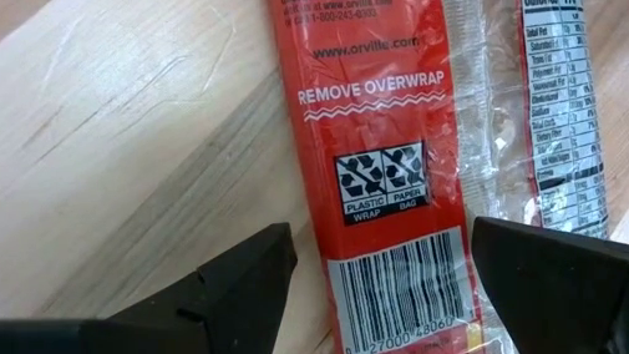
[INFO] the packet near (370, 138) offset left or right: Left: 0.3 centimetres.
[INFO] depth of the packet near (370, 138): 9.9 centimetres.
